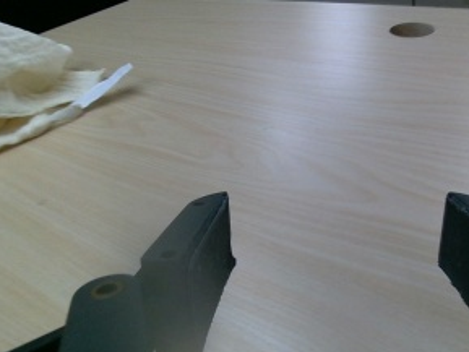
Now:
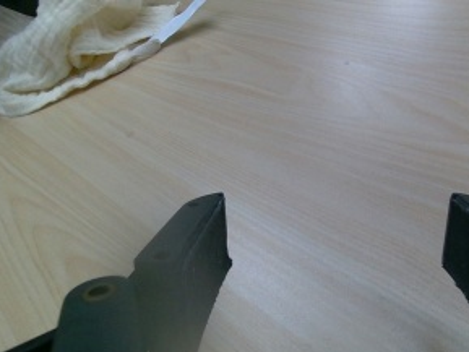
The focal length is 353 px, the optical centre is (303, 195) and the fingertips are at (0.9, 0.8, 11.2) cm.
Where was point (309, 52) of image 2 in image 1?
[230, 119]
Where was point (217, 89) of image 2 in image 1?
[138, 154]
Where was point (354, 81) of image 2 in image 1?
[270, 147]
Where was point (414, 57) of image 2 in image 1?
[324, 124]
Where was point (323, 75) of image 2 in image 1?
[242, 140]
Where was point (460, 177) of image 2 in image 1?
[360, 233]
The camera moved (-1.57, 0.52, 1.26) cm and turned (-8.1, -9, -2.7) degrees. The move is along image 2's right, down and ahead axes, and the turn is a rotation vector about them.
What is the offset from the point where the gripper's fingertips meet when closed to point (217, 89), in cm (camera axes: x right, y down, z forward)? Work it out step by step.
Same point in image 1: (138, 154)
Lens distortion: small
Corrected for the turn = (138, 154) rotated by (8.1, 9, 2.7) degrees = (201, 100)
Shift in x = 201 - 217 = -16 px
Pixels from centre = 201 - 303 = -102 px
Depth = (focal length * move right - pixels from centre * move ahead) / shift = (353 * (-1.57) - (-102) * 1.26) / (-16) = (-554.21 - (-128.52)) / (-16) = -425.69 / (-16) = 26.6 cm
Right of the camera = (x - centre x) * depth / focal length = (217 - 303) * 26.6 / 353 = -6.5 cm
Down from the camera = (y - centre y) * depth / focal length = (89 - 195) * 26.6 / 353 = -8.0 cm
Offset = (right, down, depth) - fingertips = (-6.5, -8.0, 26.6) - (0.9, 0.8, 11.2) = (-7.4, -8.8, 15.4) cm
Between the fingers? no
